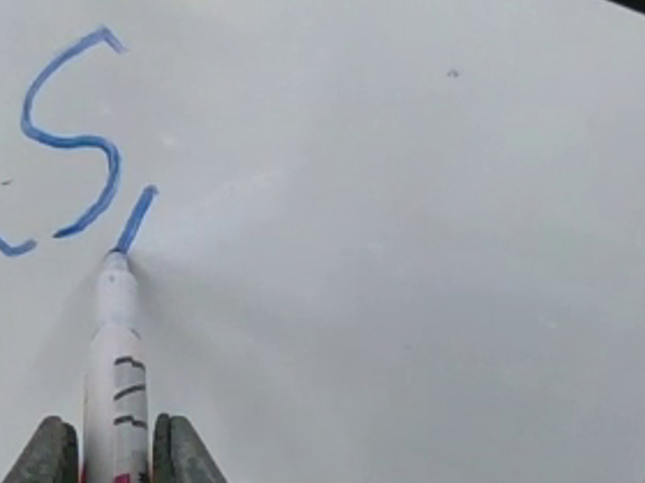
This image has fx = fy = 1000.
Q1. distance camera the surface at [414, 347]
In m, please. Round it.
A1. 0.19 meters

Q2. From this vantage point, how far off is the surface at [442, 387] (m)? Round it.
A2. 0.20 meters

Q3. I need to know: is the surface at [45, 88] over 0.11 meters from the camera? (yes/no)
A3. yes

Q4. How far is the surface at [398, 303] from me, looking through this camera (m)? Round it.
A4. 0.19 meters

